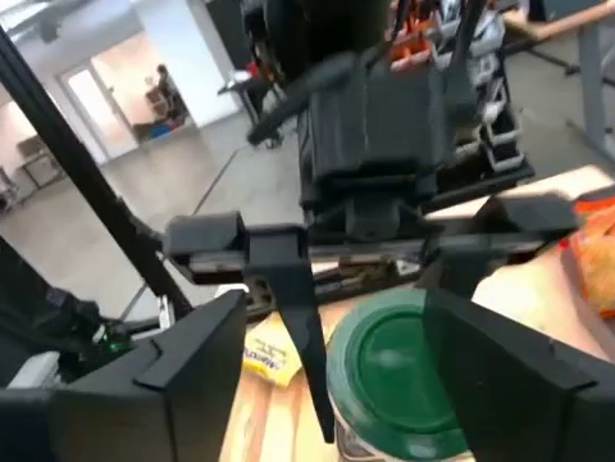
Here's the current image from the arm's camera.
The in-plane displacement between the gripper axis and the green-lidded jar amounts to 0.014 m right and 0.022 m down.
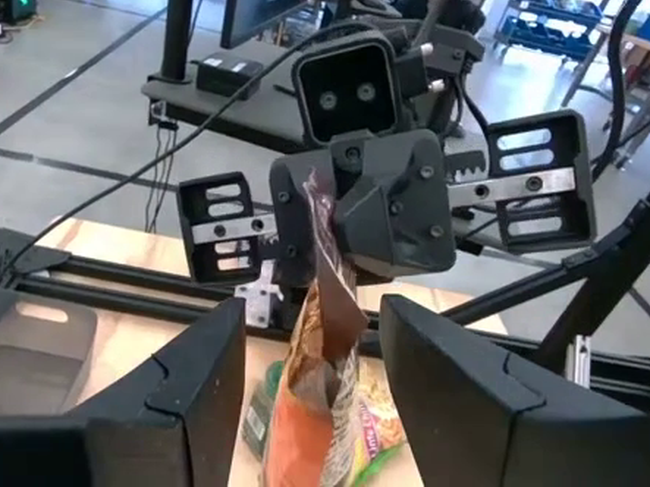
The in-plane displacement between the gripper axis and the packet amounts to 0.008 m right and 0.036 m down.
